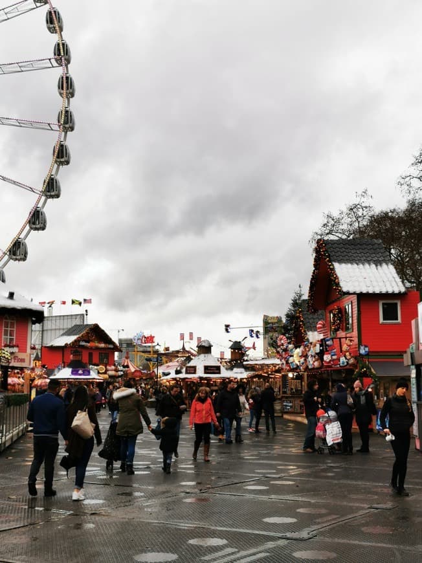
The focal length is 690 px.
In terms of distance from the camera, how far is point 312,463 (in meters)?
14.6

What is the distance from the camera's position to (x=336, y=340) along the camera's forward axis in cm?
3231

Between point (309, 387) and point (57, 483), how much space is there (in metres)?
8.14

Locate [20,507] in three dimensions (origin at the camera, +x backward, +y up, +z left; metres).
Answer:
(-9.01, -2.97, 2.51)

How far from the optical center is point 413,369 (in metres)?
17.5

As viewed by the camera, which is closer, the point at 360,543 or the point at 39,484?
the point at 360,543

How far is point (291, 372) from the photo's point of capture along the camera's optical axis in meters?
39.2

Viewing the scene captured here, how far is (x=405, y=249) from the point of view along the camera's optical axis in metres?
43.1

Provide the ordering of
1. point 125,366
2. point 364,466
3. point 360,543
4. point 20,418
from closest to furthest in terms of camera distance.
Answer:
point 360,543, point 364,466, point 20,418, point 125,366

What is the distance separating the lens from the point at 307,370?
115 feet

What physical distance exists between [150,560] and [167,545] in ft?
2.10

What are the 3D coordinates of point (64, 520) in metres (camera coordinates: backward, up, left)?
(-8.08, -2.82, 1.73)

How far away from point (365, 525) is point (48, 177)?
86.8 feet

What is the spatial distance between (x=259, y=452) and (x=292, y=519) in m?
9.18

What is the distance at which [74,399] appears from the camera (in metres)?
10.1

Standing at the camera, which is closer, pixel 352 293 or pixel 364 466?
pixel 364 466

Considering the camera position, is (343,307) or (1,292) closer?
(343,307)

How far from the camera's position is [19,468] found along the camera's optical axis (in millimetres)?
13727

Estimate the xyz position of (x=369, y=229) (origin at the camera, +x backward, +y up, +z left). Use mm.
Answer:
(-44750, 3403, -10378)

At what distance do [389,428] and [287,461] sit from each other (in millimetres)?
4989

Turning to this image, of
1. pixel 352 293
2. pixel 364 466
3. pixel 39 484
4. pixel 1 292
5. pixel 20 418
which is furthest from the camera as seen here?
pixel 1 292

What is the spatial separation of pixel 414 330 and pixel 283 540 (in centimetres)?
1237

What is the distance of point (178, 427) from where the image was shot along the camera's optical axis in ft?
47.3
